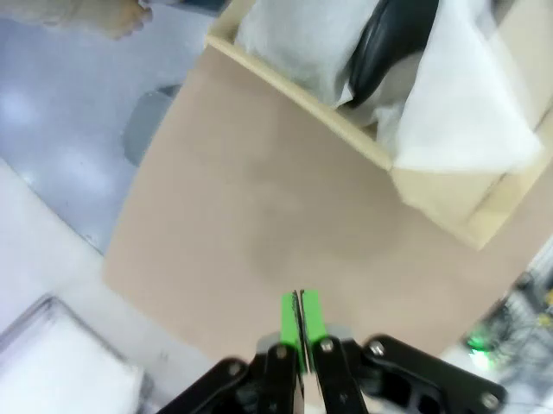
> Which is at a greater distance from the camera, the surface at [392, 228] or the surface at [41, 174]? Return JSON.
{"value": "surface at [41, 174]"}
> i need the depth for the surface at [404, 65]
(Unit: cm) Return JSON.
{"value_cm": 24.1}
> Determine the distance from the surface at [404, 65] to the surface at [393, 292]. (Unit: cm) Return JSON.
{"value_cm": 32.1}
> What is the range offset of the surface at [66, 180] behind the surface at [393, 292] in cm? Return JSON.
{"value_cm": 96.8}
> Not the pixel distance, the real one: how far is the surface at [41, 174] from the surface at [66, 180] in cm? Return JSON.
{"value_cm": 24.6}
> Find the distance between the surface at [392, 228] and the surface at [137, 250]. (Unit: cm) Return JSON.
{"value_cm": 39.8}
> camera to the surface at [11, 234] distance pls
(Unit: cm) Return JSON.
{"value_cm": 130.9}
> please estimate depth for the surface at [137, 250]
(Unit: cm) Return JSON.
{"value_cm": 47.9}
